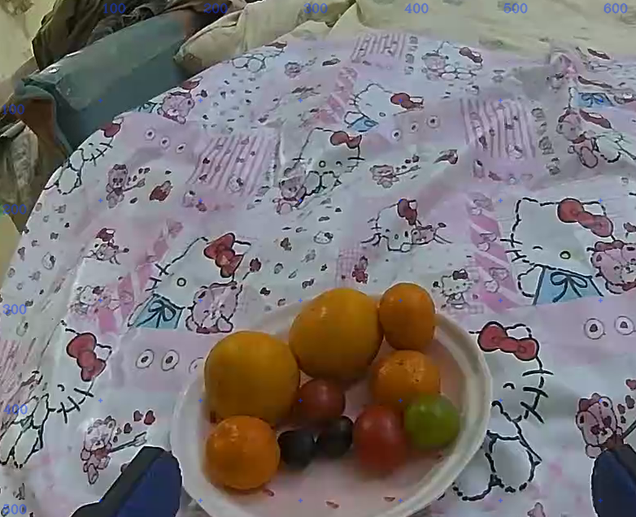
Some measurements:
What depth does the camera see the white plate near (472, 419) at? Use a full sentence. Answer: Relative to the camera, the white plate near (472, 419) sits at a depth of 25.8cm.
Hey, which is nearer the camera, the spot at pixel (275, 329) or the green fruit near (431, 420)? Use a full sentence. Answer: Of the two, the spot at pixel (275, 329) and the green fruit near (431, 420), the one nearest the camera is the green fruit near (431, 420).
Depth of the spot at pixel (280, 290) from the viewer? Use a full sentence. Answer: The camera is separated from the spot at pixel (280, 290) by 40.1cm.
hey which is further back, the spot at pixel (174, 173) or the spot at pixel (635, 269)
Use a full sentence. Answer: Of the spot at pixel (174, 173) and the spot at pixel (635, 269), the more remote from the camera is the spot at pixel (174, 173).
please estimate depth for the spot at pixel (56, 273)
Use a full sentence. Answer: The range from the camera to the spot at pixel (56, 273) is 50.3cm.
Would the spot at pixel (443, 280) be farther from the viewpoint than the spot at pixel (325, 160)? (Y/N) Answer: N.
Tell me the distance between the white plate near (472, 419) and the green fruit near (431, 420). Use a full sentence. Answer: The white plate near (472, 419) and the green fruit near (431, 420) are 2.4cm apart.
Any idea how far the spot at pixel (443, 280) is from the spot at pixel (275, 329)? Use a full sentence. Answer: The spot at pixel (443, 280) and the spot at pixel (275, 329) sit about 13.3cm from each other.
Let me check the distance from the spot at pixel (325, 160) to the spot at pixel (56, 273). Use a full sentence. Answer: The distance from the spot at pixel (325, 160) to the spot at pixel (56, 273) is 32.6cm.
